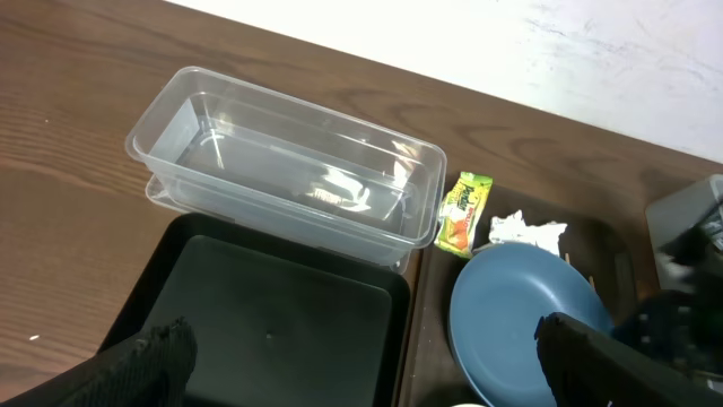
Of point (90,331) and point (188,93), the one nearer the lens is point (90,331).
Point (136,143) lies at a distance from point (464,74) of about 49.7 cm.
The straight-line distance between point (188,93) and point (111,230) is 17.7 cm.
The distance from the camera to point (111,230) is 41.0 cm.
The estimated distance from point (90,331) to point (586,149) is 73.8 cm.
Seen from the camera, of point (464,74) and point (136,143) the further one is point (464,74).
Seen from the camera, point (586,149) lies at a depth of 62.5 cm.
